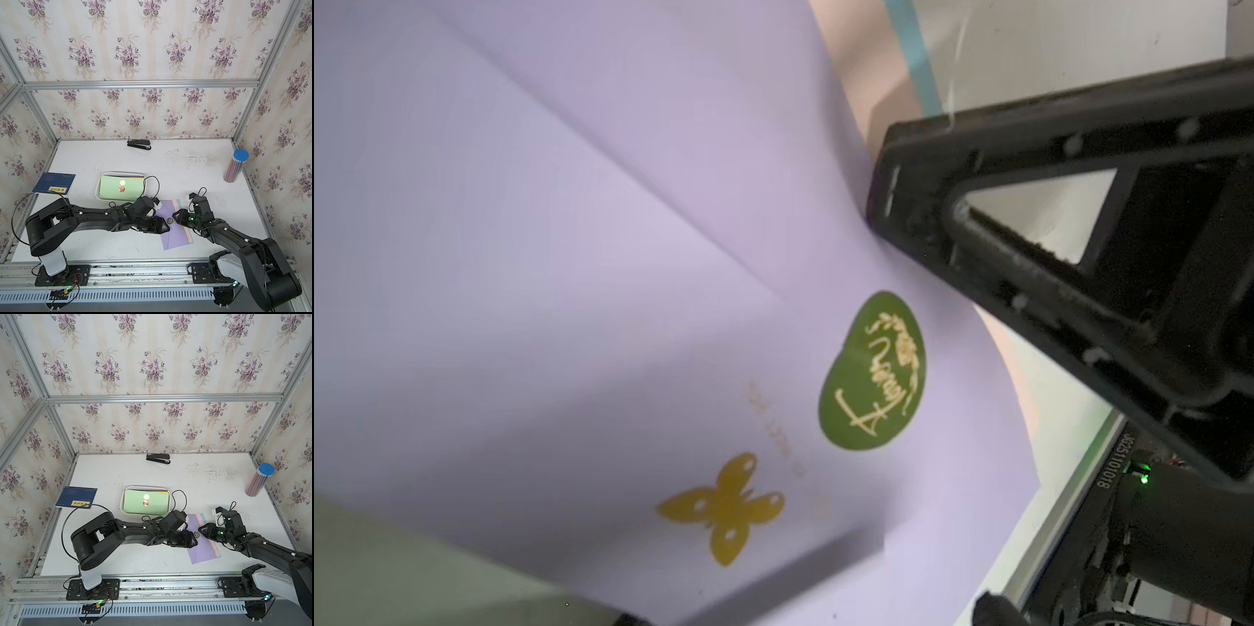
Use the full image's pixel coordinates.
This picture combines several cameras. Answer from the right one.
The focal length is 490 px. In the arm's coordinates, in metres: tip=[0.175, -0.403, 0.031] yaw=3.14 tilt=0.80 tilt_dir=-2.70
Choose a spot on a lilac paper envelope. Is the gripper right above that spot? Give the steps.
Lilac paper envelope: at (436, 216)
Going straight down, the gripper lands at: (761, 569)
Error right in the image ≈ -0.051 m
Error up in the image ≈ 0.070 m
Image right, in the arm's axes = (cos(yaw), sin(yaw)) = (cos(3.14), sin(3.14)) = (-1.000, 0.002)
Image up, in the arm's axes = (-sin(yaw), cos(yaw)) = (-0.002, -1.000)
Move = error right × image right + error up × image up = -0.051 × (-1.000, 0.002) + 0.070 × (-0.002, -1.000) = (0.051, -0.070) m
Target = tip + move = (0.175, -0.403) + (0.051, -0.070) = (0.226, -0.473) m
Length of the move = √(0.051² + (-0.070)²) = 0.087 m
Lined up (within 0.02 m)? 0.087 ≥ 0.02, so no
